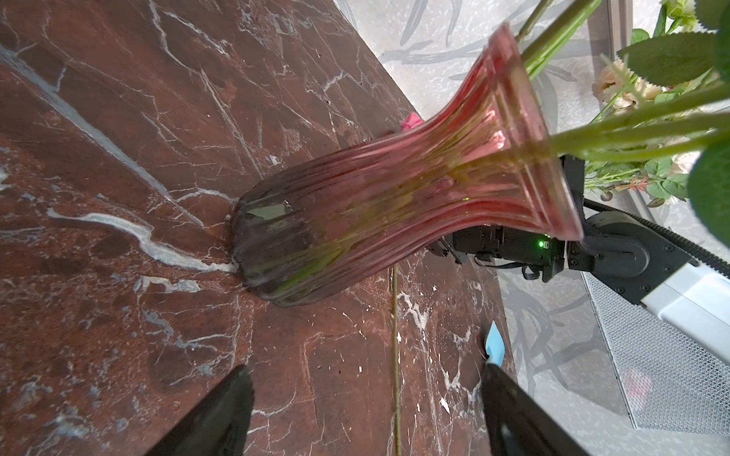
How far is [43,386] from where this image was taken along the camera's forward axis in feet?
0.448

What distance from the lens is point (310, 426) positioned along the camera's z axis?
238 millimetres

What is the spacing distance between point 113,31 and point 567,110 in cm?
86.4

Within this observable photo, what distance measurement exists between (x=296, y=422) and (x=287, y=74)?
1.100 ft

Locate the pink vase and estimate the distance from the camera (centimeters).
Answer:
(379, 212), 15.6 centimeters

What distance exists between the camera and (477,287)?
654mm

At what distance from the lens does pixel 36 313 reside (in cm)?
14.0

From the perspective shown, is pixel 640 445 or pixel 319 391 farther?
pixel 640 445

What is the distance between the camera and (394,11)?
1.727 feet

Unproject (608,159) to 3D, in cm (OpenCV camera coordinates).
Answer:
(8.4, -2.2, 9.6)

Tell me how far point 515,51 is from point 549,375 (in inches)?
33.41

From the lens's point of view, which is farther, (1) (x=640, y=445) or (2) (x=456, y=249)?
(1) (x=640, y=445)

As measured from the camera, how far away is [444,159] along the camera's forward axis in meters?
0.128

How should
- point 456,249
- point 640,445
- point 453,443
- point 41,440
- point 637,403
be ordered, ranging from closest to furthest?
1. point 41,440
2. point 456,249
3. point 453,443
4. point 637,403
5. point 640,445

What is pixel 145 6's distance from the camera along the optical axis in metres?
0.221

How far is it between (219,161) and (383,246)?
161 millimetres

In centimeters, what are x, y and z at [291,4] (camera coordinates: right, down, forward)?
(-10.1, -28.6, 37.7)

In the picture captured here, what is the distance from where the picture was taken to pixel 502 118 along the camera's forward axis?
0.103 m
